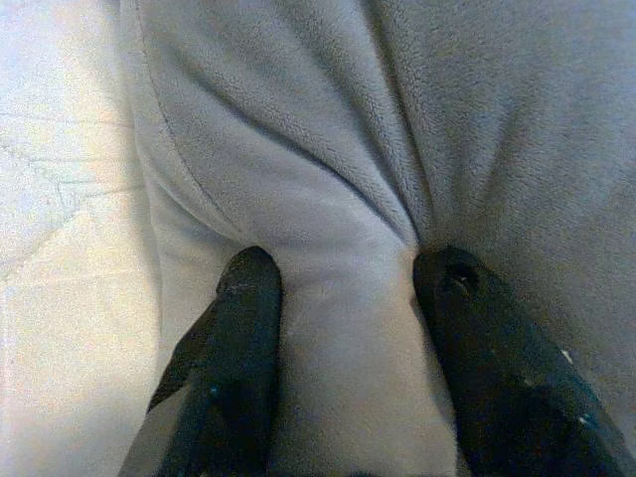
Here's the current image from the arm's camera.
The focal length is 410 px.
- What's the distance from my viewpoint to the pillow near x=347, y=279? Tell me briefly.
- I'd estimate 0.080 m.
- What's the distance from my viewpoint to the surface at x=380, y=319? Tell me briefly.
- I'd estimate 0.076 m.
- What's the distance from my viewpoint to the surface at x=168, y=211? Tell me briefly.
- I'd estimate 0.107 m.
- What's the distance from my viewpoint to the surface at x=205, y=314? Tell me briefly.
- I'd estimate 0.071 m.
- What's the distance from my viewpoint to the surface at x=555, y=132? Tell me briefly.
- I'd estimate 0.075 m.
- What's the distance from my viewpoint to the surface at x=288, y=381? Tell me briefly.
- I'd estimate 0.073 m.
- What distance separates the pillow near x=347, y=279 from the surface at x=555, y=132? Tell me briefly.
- 0.046 m
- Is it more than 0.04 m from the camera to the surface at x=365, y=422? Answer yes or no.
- yes
